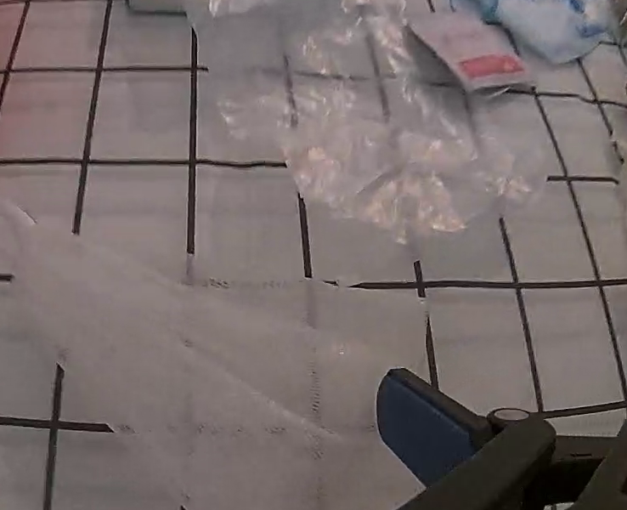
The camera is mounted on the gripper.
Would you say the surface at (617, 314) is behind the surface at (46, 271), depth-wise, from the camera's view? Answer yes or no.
Yes
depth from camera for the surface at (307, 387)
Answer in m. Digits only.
0.189
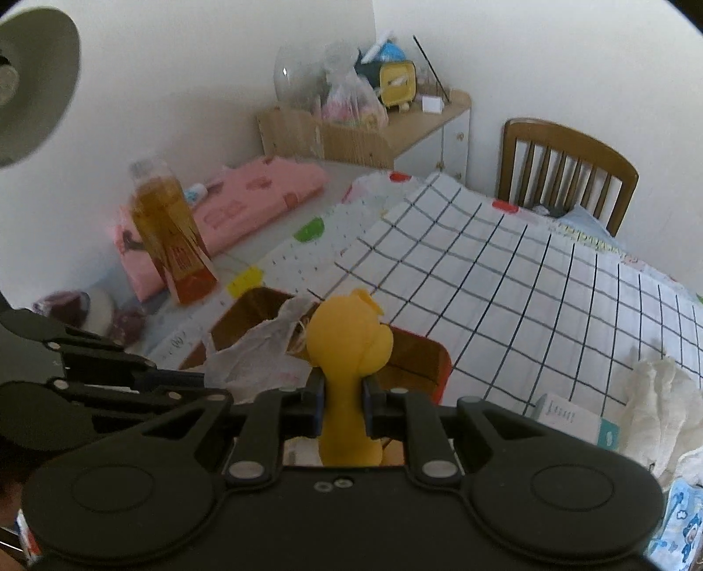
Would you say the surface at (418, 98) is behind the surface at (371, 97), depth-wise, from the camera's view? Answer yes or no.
Yes
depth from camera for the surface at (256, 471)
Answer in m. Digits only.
0.055
